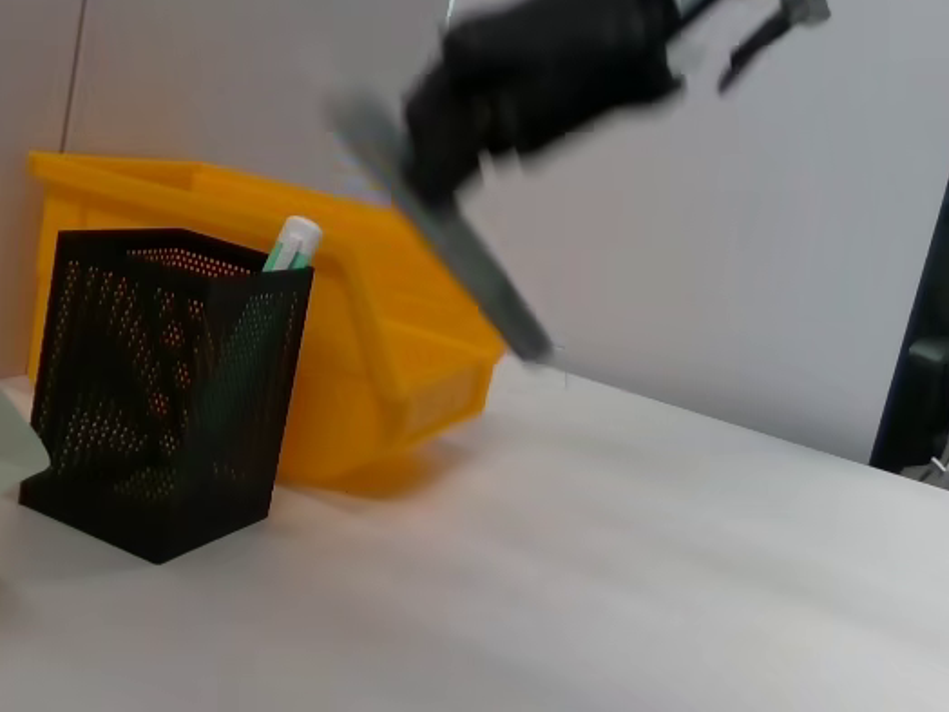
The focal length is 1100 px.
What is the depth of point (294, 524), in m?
0.470
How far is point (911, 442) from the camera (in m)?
2.382
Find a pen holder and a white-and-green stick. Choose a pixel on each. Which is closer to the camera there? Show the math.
Pen holder: at (169, 368), depth ≈ 40.0 cm
White-and-green stick: at (290, 243), depth ≈ 44.1 cm
Comparison: 40.0 < 44.1
Closer to the camera: pen holder
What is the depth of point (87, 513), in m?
0.419
